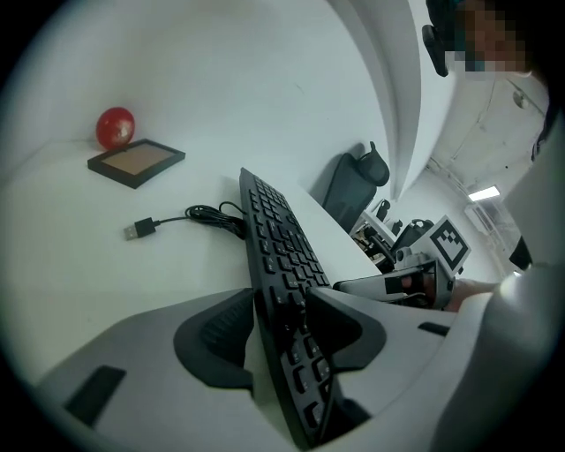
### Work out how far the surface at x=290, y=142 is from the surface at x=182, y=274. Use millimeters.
It's about 482 millimeters.

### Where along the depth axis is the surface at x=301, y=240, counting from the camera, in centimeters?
Around 17.8 centimeters.

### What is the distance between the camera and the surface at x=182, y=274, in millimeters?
104 millimeters or so.

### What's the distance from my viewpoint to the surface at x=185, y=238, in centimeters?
About 13.2 centimeters.

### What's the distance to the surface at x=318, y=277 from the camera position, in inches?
Roughly 5.9 inches from the viewpoint.

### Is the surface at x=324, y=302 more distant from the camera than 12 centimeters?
No

